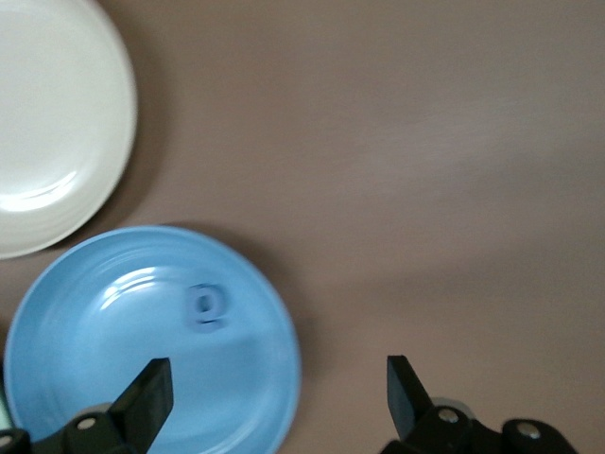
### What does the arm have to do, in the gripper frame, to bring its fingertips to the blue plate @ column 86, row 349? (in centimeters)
Move 14.7 centimeters left, 4.0 centimeters down and 9.8 centimeters forward.

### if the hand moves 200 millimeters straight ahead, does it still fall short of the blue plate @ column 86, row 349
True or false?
false

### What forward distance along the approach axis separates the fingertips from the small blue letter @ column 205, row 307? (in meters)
0.096 meters.

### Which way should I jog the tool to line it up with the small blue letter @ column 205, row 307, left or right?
Left, I think.

